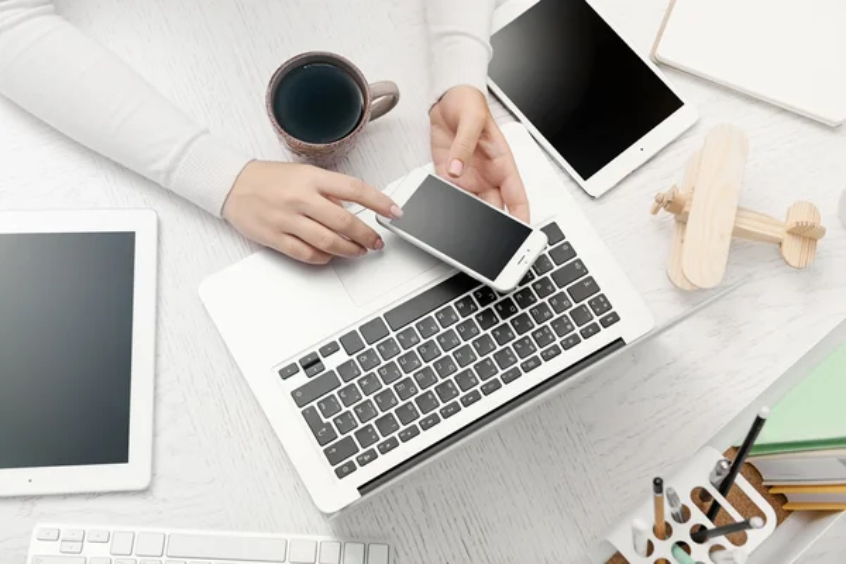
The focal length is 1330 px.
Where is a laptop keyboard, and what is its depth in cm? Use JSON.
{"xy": [443, 356], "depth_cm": 112.9}
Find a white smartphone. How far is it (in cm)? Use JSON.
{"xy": [464, 230], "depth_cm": 113.6}
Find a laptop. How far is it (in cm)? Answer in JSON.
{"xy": [416, 340], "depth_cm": 113.1}
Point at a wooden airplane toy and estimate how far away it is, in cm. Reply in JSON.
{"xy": [725, 216], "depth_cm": 118.4}
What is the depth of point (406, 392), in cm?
111.8
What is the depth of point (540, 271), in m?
1.155
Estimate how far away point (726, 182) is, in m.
1.193
